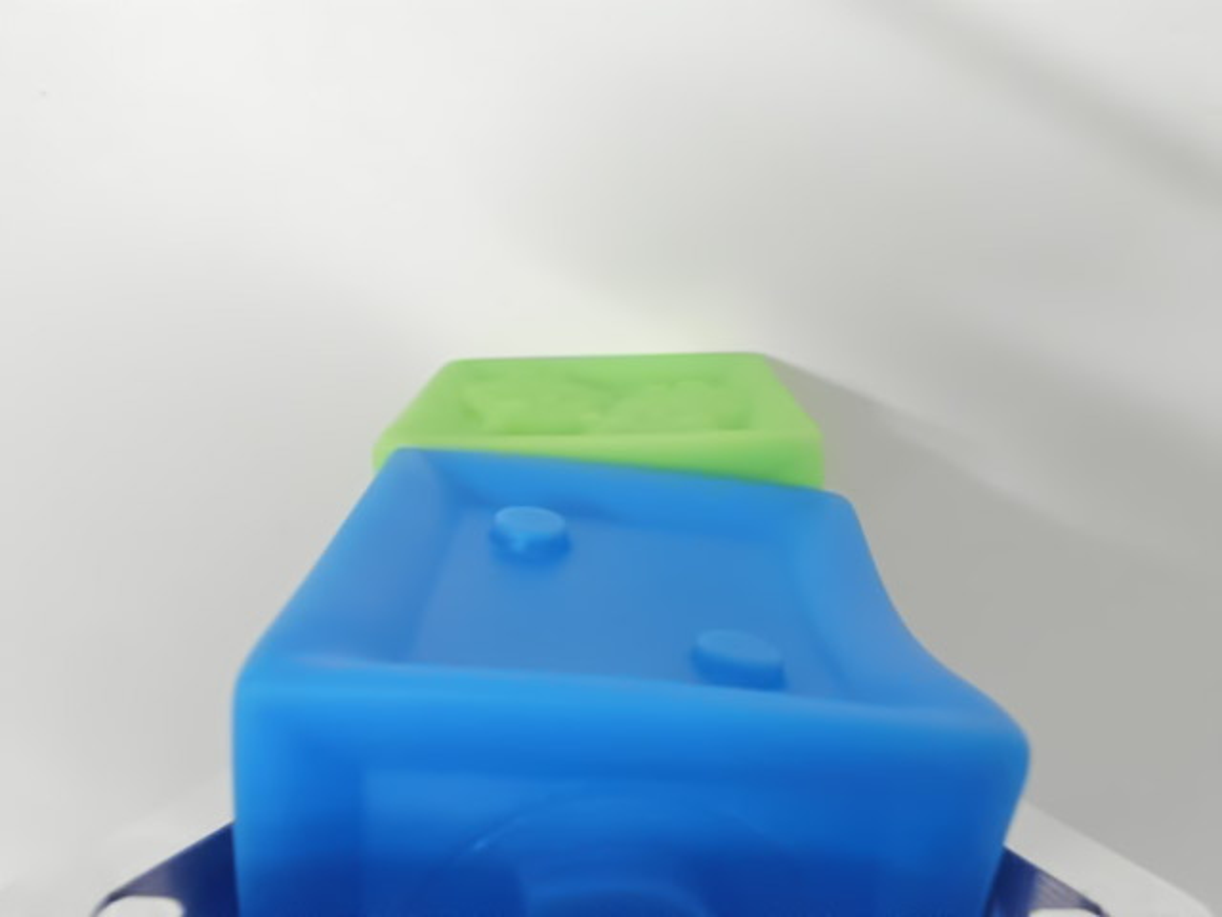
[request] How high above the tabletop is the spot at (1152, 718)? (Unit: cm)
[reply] Roughly 0.0 centimeters
